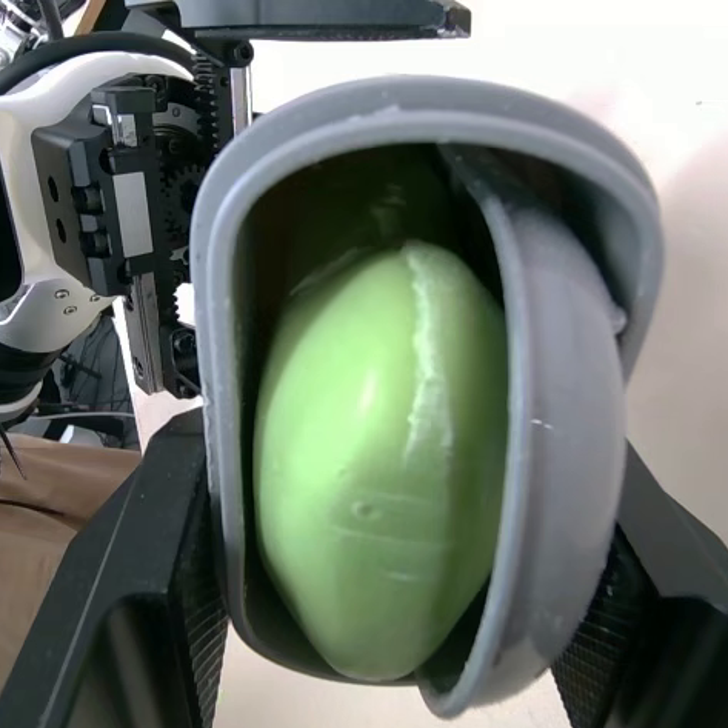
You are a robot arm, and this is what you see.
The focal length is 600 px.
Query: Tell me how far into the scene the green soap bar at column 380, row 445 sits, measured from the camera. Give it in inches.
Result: 2.1in
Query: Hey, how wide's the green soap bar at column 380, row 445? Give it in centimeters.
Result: 2.4cm
